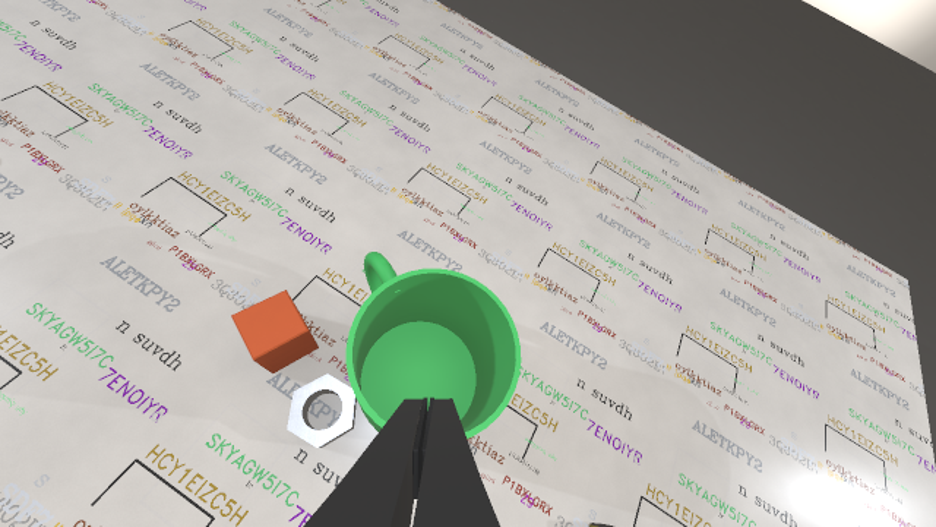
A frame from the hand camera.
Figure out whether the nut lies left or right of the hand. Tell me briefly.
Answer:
Going by the photo, left.
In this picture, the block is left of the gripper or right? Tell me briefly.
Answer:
Left, judging by the image.
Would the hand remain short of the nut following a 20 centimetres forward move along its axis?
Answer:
no
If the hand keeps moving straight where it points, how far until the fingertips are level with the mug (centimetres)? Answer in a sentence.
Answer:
It's 14.7 centimetres.
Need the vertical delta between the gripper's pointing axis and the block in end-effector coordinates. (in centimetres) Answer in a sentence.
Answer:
Moving 0.6 centimetres up aligns it.
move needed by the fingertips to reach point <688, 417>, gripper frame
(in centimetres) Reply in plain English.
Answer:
Roughly 20.7 centimetres to the right, 8.9 centimetres down and 15.9 centimetres forward.
